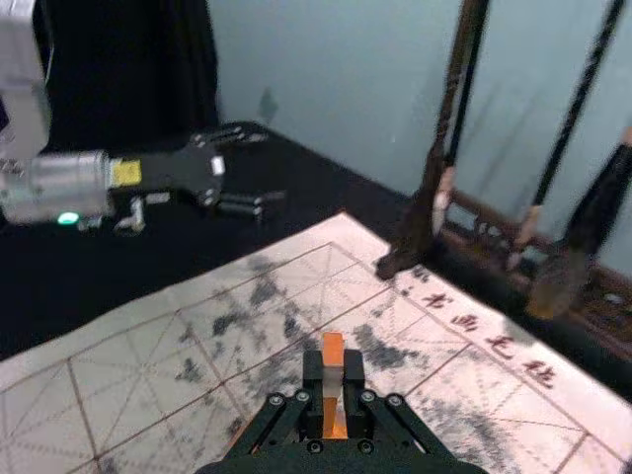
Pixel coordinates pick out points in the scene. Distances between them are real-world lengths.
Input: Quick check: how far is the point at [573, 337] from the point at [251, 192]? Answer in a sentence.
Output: The distance is about 43.3 cm.
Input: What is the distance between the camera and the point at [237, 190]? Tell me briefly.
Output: Maybe 58.9 cm.
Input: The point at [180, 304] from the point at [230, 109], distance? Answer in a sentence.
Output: It's about 62.6 cm.
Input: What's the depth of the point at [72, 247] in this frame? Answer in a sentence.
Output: It's about 46.8 cm away.
